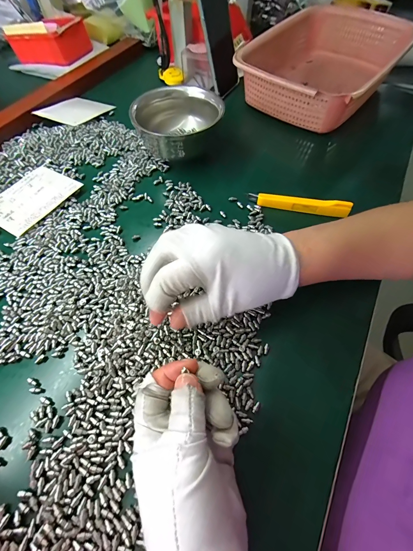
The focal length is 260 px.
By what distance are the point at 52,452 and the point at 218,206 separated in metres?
0.30

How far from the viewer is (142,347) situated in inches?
9.40

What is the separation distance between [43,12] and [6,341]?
717 millimetres

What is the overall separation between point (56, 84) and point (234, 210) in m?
0.51

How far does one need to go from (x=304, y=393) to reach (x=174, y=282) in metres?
0.16

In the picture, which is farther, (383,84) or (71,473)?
(383,84)

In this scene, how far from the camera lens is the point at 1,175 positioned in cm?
36.9

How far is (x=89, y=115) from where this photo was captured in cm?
44.6

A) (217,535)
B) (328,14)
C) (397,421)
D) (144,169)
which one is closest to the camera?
(217,535)

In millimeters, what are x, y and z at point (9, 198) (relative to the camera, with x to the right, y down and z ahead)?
(-267, -105, 352)

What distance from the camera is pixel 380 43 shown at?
1.601ft

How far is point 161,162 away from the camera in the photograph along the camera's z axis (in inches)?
15.30

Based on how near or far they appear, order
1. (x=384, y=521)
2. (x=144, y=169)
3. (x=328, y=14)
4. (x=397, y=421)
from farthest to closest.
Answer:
(x=328, y=14) → (x=144, y=169) → (x=397, y=421) → (x=384, y=521)

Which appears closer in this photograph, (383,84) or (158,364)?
(158,364)

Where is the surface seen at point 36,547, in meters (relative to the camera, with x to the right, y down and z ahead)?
(-0.117, 0.186, 0.177)

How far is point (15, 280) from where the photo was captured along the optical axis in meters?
0.29

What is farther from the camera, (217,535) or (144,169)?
(144,169)

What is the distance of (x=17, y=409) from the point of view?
22.5 centimetres

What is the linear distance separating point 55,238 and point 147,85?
0.56 m

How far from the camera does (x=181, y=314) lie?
0.652ft

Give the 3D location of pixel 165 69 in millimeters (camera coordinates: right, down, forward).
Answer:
(-82, -411, 516)

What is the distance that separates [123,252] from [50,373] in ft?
0.47

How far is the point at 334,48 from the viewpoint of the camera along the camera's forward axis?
52.0 centimetres
